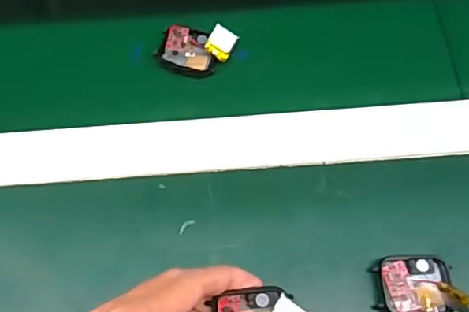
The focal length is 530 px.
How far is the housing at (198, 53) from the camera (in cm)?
40.1
